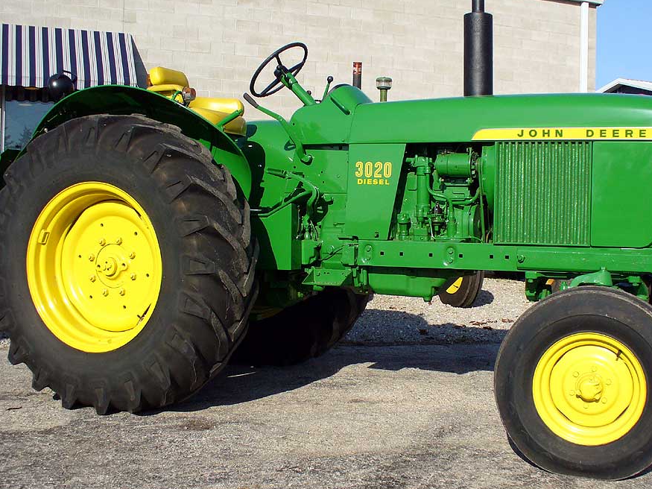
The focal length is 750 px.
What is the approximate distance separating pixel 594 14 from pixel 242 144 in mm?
11750

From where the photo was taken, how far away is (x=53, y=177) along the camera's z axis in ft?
14.3

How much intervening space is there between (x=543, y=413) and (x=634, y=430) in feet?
1.30

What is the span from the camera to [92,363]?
4.17 m

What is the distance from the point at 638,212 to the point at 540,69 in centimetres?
1107

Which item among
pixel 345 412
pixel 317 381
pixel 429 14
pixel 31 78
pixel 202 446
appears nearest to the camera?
pixel 202 446

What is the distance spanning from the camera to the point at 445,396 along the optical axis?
4.74 meters

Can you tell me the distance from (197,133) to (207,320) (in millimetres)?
1298

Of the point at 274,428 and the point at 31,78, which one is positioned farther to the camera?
the point at 31,78

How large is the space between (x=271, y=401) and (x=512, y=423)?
1648 mm

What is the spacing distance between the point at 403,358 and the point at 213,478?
294 cm

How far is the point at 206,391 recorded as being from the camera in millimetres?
4761

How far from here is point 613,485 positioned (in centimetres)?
322

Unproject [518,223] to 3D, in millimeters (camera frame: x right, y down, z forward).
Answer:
(1082, -119, 4165)

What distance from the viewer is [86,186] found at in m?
4.31

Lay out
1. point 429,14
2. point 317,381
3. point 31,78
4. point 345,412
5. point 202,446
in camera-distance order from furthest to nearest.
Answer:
1. point 429,14
2. point 31,78
3. point 317,381
4. point 345,412
5. point 202,446

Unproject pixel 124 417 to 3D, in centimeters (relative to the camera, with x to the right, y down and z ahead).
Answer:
(-111, 95, 414)

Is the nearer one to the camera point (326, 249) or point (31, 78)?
point (326, 249)

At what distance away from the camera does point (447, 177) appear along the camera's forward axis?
4452mm

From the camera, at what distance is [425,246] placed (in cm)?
428

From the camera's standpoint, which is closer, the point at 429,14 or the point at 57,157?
the point at 57,157

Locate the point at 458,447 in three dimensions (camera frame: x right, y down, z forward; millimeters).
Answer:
(656, 1004, 3676)

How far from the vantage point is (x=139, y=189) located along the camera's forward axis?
411 centimetres
